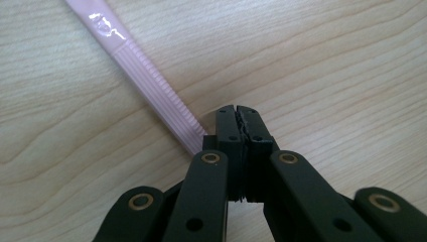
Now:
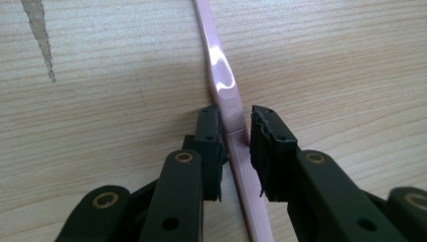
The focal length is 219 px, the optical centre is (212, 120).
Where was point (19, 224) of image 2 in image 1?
out of view
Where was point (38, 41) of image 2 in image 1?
out of view
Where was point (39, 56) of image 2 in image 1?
out of view
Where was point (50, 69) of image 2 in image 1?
out of view
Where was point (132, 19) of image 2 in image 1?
out of view
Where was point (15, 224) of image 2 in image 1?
out of view
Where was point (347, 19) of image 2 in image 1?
out of view
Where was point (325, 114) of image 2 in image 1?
[227, 34]
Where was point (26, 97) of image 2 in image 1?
out of view
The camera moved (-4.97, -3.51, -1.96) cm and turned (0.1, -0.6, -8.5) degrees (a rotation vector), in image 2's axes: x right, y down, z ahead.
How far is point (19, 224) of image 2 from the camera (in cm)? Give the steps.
Same point in image 1: out of view, so can't triangulate
Depth ≈ 10.3 cm
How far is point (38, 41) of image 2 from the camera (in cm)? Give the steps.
Same point in image 1: out of view, so can't triangulate
Depth ≈ 8.9 cm
